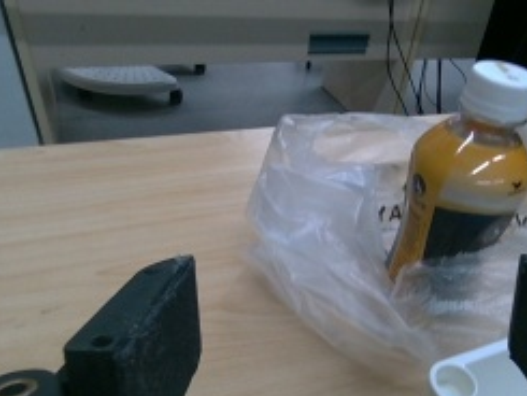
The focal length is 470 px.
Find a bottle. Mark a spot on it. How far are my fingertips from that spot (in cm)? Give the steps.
Where the fingertips would meet: pixel (347, 289), depth ~ 11.4 cm
Bottle: pixel (469, 166), depth ~ 20.9 cm
Ahead = object depth - fingertip depth = 20.9 - 11.4 = 9.5 cm
Right of the fingertips ~ 6.3 cm
Down from the fingertips ~ -4.9 cm
Total distance = sqrt(ahead**2 + right**2 + down**2) = sqrt(9.5**2 + 6.3**2 + (-4.9)**2) = 12.4 cm
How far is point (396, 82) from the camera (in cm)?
168.8
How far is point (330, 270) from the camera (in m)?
0.220
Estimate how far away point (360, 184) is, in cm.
29.5
